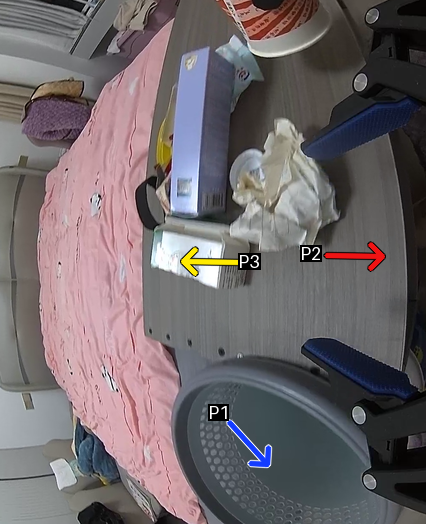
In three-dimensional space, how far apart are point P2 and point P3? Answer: 15.6 cm
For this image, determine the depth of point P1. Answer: 29.0 cm
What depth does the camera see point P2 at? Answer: 13.9 cm
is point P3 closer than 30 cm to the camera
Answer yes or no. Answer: yes
